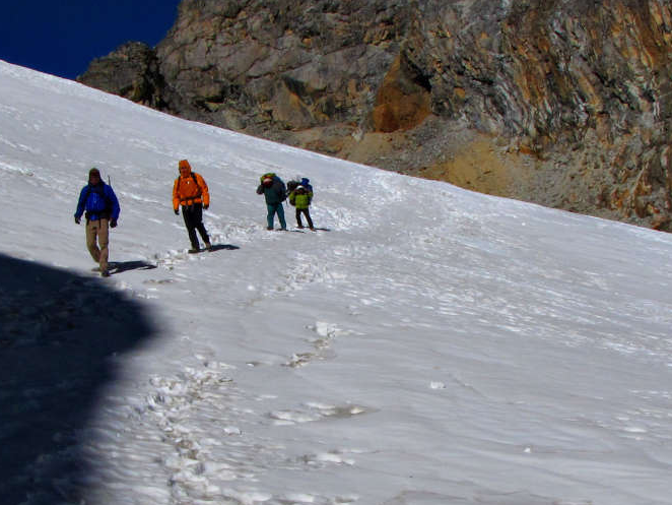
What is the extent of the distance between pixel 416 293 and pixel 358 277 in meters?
1.24

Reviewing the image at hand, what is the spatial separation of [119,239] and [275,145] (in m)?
22.1

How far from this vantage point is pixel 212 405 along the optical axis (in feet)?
24.1

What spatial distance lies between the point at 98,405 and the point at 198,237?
9800 millimetres

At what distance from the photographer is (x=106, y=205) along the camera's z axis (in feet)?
42.2

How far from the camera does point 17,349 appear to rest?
8642 millimetres

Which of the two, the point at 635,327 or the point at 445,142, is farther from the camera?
the point at 445,142

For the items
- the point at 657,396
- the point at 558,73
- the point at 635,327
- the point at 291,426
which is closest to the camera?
the point at 291,426

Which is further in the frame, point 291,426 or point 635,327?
point 635,327

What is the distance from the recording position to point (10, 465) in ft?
18.5

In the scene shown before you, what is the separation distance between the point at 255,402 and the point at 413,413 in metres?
1.24

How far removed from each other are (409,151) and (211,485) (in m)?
74.9

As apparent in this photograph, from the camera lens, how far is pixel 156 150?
27388 millimetres

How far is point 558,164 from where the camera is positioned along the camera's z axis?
68.2 metres

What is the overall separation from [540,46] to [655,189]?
15.0m

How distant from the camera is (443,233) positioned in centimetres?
2231

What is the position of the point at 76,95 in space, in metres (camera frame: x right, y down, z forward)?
(-9.68, -5.80, 36.44)

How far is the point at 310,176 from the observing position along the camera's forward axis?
30.0m

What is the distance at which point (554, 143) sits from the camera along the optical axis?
228 ft

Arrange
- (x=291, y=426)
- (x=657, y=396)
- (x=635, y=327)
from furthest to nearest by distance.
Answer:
(x=635, y=327) → (x=657, y=396) → (x=291, y=426)

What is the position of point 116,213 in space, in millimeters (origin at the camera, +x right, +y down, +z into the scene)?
(-2960, -503, 13016)

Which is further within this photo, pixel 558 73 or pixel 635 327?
pixel 558 73

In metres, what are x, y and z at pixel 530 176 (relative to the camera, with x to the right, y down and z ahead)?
(13.67, -5.24, 69.46)
